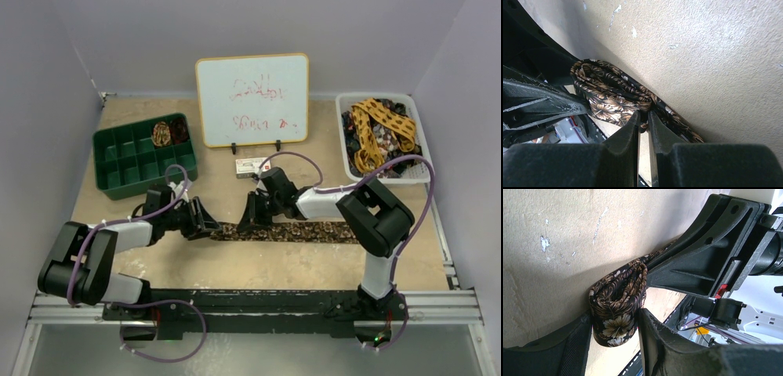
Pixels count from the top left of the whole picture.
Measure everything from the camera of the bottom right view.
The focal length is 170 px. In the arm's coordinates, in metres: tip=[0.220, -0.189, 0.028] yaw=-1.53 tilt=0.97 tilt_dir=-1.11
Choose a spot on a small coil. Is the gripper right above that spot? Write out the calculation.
Small coil: at (617, 302)
Going straight down, the gripper lands at: (618, 312)
Offset right in the picture ≈ -0.007 m
Offset up in the picture ≈ 0.016 m
Picture right, in the arm's axes = (cos(yaw), sin(yaw)) = (cos(-1.53), sin(-1.53)) = (0.041, -0.999)
Picture up, in the arm's axes = (-sin(yaw), cos(yaw)) = (0.999, 0.041)
Move = offset right × picture right + offset up × picture up = -0.007 × (0.041, -0.999) + 0.016 × (0.999, 0.041) = (0.016, 0.008) m
New position = tip + move = (0.220, -0.189) + (0.016, 0.008) = (0.236, -0.181) m
Length of the move = √(0.016² + 0.008²) = 0.018 m
Lined up (within 0.02 m)? 0.018 < 0.02, so yes
